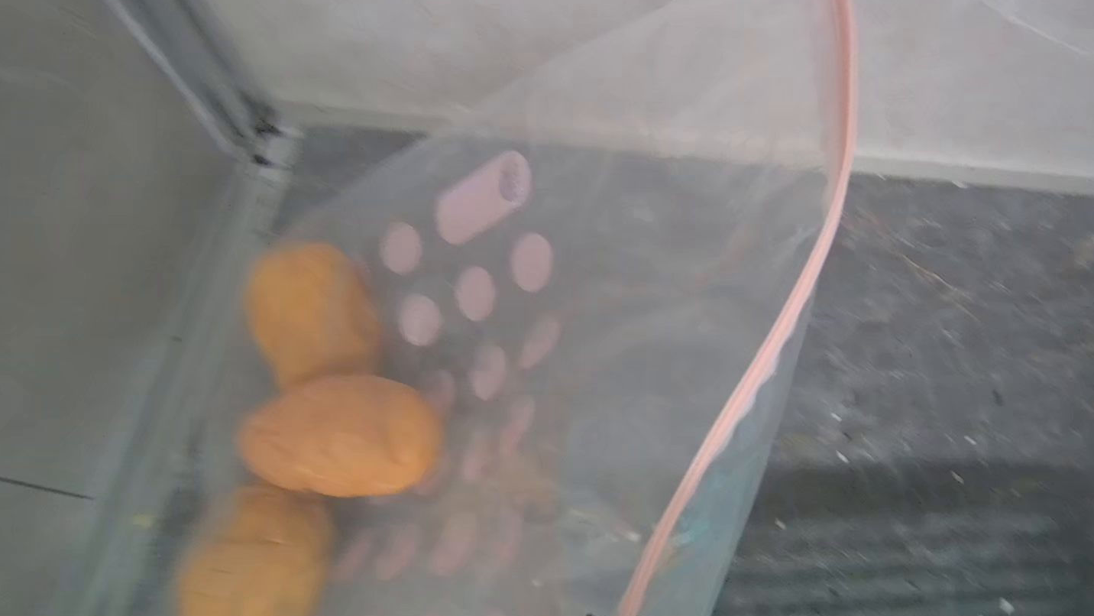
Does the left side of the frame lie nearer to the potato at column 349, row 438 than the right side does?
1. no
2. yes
2. yes
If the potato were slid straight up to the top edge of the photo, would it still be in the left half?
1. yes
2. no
1. yes
